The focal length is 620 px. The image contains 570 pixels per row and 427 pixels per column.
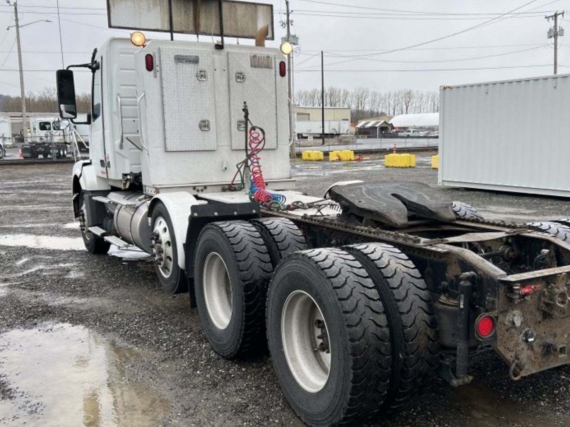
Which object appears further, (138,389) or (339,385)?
(138,389)

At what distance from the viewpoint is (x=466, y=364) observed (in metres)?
3.24

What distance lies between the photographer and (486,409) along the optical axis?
391 cm

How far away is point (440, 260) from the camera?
3528 mm

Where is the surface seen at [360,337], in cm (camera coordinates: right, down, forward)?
(40, 67, 328)

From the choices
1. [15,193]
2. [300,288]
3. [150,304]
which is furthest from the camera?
[15,193]

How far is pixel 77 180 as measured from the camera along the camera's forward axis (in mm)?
10189

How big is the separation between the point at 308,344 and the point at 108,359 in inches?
79.3

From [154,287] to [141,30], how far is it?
9.96 ft

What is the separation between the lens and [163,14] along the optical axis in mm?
7488

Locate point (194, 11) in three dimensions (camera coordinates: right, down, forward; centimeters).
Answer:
(-106, -238, 754)

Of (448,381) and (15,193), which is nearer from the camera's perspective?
(448,381)

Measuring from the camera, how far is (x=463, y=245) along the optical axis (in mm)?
4052

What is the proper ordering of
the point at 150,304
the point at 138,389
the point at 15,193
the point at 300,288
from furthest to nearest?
the point at 15,193, the point at 150,304, the point at 138,389, the point at 300,288

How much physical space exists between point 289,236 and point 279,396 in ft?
4.23

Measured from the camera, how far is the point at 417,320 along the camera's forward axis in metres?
3.32

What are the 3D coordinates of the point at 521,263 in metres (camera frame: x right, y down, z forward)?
(1.63, 0.34, 4.16)

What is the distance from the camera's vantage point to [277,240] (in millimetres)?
4910

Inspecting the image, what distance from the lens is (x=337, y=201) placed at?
4.76m

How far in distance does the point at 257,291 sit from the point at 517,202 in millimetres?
12567

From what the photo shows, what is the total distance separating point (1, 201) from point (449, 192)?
12856 millimetres

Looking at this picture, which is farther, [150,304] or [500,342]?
[150,304]

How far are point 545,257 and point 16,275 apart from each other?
7.00 meters
